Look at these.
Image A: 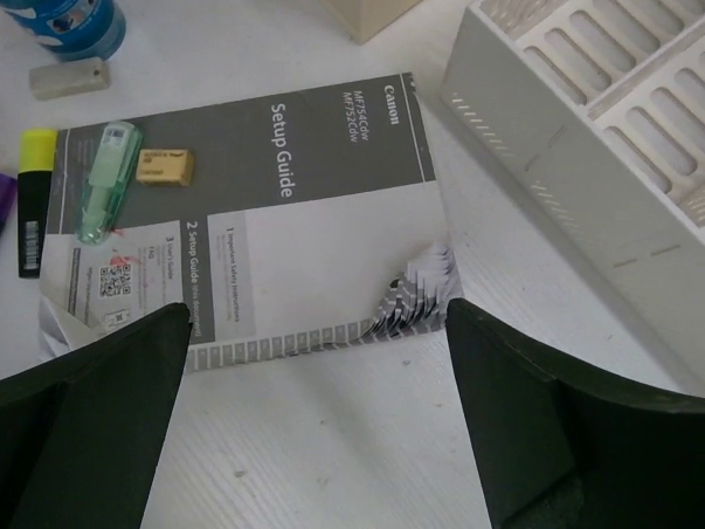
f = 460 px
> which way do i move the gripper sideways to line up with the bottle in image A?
left
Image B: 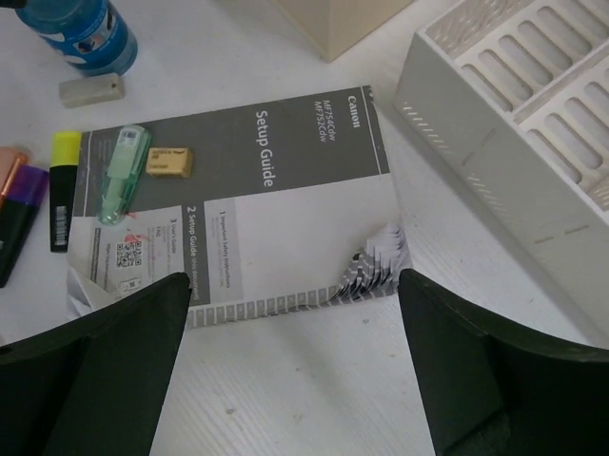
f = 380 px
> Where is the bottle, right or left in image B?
left
